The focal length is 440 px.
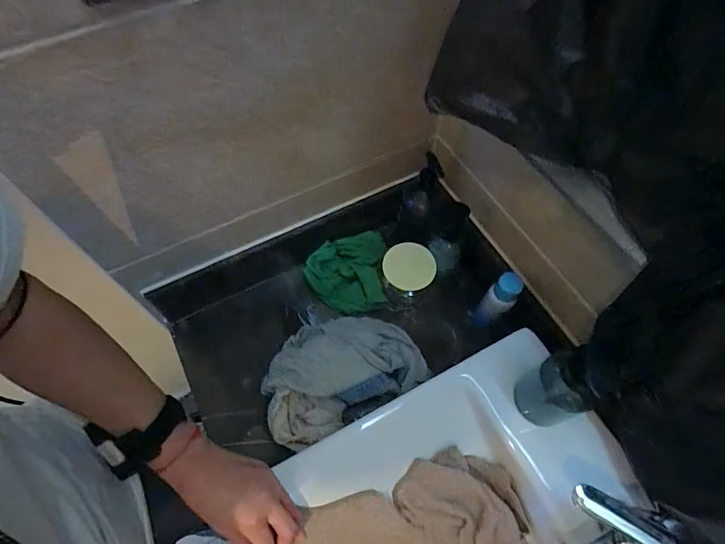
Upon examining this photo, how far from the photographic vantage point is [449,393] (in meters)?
0.572

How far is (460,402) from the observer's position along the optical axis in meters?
0.573

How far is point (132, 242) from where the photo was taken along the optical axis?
1.838ft

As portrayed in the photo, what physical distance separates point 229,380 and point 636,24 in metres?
0.664

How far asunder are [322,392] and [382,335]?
4.95 inches

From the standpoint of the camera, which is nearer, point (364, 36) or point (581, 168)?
point (581, 168)

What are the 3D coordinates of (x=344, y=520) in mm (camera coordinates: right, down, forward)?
(-21, 295, 516)

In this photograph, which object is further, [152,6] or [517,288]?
[517,288]

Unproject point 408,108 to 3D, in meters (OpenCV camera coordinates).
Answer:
(0.068, -0.241, 0.642)

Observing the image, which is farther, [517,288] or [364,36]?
[517,288]

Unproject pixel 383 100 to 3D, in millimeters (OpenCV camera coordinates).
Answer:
(29, -239, 609)

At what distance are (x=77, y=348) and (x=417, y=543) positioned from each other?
1.464 feet

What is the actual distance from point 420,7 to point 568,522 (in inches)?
24.19

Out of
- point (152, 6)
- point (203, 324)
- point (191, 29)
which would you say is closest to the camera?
point (152, 6)

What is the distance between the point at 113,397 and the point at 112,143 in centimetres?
25.4

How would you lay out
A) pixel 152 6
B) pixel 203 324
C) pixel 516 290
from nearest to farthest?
1. pixel 152 6
2. pixel 516 290
3. pixel 203 324

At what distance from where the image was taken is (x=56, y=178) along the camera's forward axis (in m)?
0.440

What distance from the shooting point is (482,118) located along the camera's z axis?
405 mm

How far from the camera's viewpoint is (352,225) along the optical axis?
797 mm

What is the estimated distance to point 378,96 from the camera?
597 millimetres

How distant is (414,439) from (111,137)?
493mm

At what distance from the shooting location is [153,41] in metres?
0.383

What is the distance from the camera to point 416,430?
1.847 ft
